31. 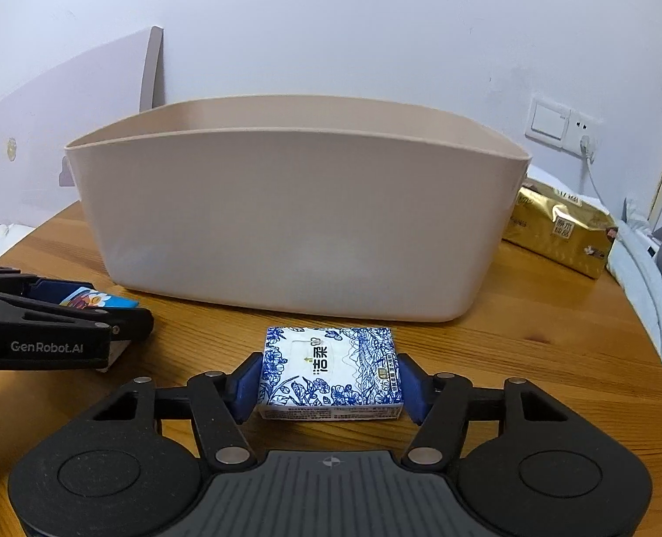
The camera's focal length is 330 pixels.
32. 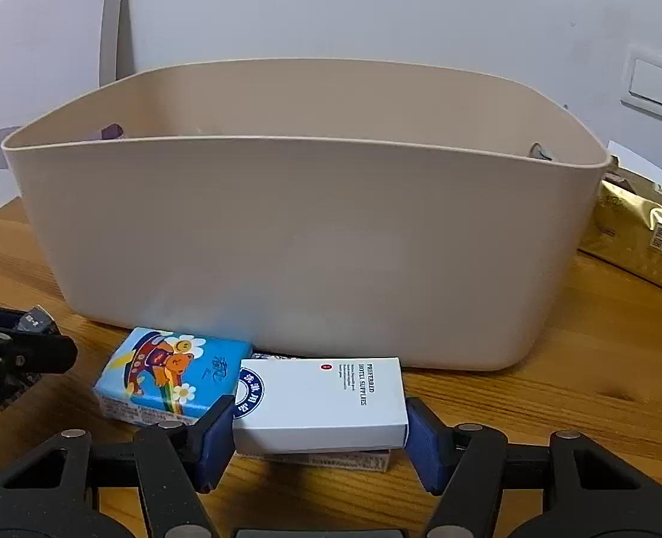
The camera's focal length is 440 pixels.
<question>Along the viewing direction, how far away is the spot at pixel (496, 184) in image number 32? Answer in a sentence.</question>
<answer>The range from the camera to the spot at pixel (496, 184) in image number 32 is 14.1 cm.</answer>
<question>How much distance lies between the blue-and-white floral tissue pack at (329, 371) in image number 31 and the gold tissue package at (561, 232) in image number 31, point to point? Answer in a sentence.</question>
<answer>From the blue-and-white floral tissue pack at (329, 371) in image number 31 to the gold tissue package at (561, 232) in image number 31 it is 28.2 cm.</answer>
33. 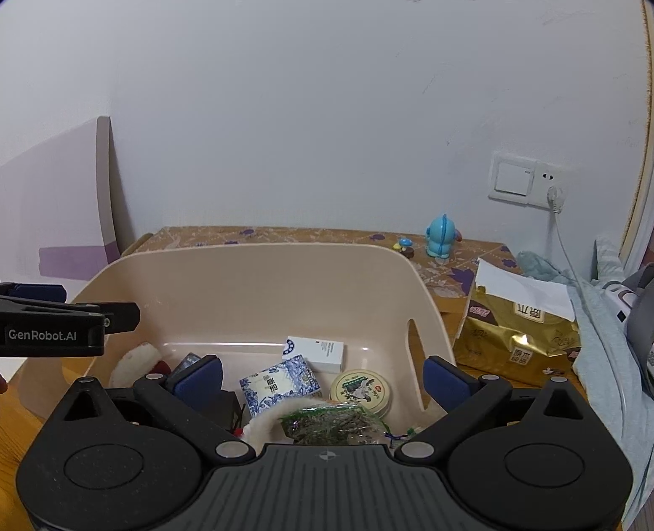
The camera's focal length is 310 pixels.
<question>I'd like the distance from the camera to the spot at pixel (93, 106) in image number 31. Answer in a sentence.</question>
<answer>In camera coordinates, the spot at pixel (93, 106) in image number 31 has a depth of 57.4 cm.</answer>
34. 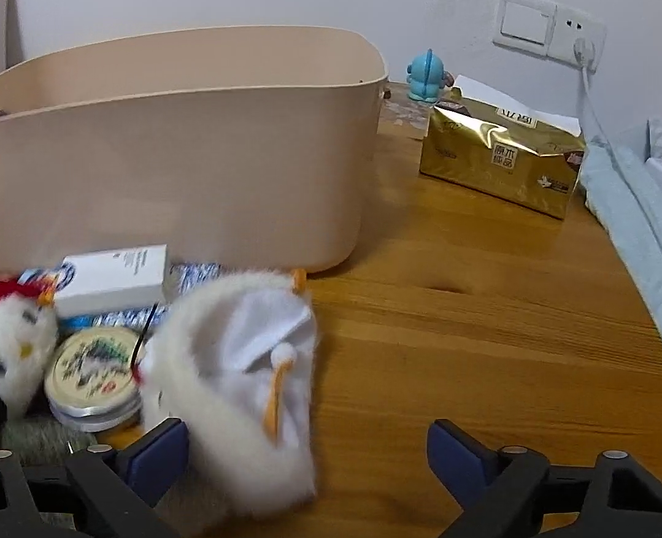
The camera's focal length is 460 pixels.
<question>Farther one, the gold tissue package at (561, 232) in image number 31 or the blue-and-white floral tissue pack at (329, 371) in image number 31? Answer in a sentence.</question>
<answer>Of the gold tissue package at (561, 232) in image number 31 and the blue-and-white floral tissue pack at (329, 371) in image number 31, the one with the larger depth is the gold tissue package.</answer>
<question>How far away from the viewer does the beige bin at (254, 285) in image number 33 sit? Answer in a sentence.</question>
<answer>The range from the camera to the beige bin at (254, 285) in image number 33 is 29.7 cm.</answer>
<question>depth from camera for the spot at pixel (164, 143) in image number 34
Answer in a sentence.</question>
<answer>The camera is separated from the spot at pixel (164, 143) in image number 34 by 19.4 cm.</answer>
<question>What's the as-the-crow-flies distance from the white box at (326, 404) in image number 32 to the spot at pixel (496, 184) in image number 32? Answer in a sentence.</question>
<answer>The distance from the white box at (326, 404) in image number 32 to the spot at pixel (496, 184) in image number 32 is 9.0 cm.</answer>
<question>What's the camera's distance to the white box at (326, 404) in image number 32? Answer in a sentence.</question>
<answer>The depth of the white box at (326, 404) in image number 32 is 13.0 cm.</answer>
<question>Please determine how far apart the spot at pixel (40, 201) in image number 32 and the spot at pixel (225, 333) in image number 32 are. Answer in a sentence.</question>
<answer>The estimated distance from the spot at pixel (225, 333) in image number 32 to the spot at pixel (40, 201) in image number 32 is 11.2 cm.</answer>
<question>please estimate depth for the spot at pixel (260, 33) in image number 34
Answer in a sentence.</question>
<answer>The estimated depth of the spot at pixel (260, 33) in image number 34 from the camera is 34.3 cm.</answer>
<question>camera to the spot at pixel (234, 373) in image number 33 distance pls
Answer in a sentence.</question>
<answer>The spot at pixel (234, 373) in image number 33 is at a depth of 29.2 cm.</answer>
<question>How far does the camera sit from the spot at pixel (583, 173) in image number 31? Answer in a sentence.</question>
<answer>In camera coordinates, the spot at pixel (583, 173) in image number 31 has a depth of 50.7 cm.</answer>
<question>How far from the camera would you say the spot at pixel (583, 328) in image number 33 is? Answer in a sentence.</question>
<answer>The photo places the spot at pixel (583, 328) in image number 33 at a depth of 31.1 cm.</answer>
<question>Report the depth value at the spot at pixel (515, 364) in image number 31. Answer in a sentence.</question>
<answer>Measured from the camera, the spot at pixel (515, 364) in image number 31 is 17.9 cm away.</answer>
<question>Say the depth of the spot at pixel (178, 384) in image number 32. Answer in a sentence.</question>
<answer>The distance from the camera to the spot at pixel (178, 384) in image number 32 is 17.8 cm.</answer>
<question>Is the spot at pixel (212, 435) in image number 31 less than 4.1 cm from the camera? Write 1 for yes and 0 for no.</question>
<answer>0</answer>
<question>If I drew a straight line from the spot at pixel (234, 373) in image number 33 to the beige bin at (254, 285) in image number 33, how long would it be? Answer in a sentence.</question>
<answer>In the real scene, the spot at pixel (234, 373) in image number 33 and the beige bin at (254, 285) in image number 33 are separated by 9.2 cm, point to point.</answer>
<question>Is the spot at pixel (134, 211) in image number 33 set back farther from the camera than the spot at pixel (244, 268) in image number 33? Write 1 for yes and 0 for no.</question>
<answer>1</answer>
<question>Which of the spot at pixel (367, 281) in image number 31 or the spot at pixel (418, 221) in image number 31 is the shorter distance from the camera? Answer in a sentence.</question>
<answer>Weighing the spot at pixel (367, 281) in image number 31 against the spot at pixel (418, 221) in image number 31 for camera distance, the nearer is the spot at pixel (418, 221) in image number 31.</answer>
